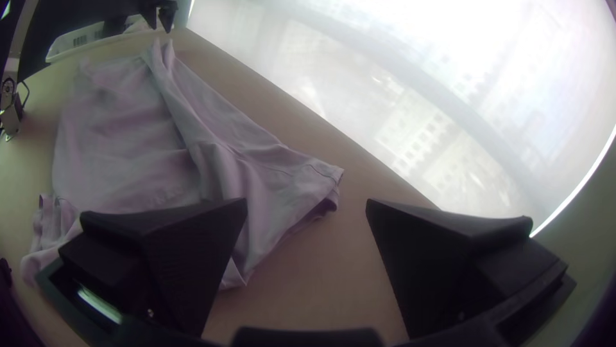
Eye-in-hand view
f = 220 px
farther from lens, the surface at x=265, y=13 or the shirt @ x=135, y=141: the surface at x=265, y=13
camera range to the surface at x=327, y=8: 61.2 cm
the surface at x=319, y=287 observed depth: 23.1 cm
